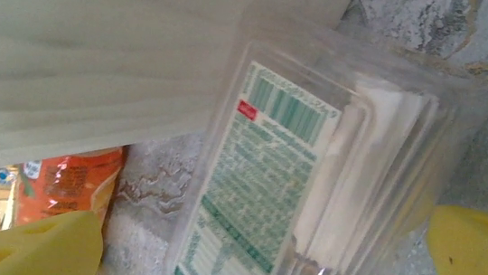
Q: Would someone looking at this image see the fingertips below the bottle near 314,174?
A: yes
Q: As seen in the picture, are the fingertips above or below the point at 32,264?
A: above
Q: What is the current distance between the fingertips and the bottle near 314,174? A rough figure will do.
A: about 3 centimeters
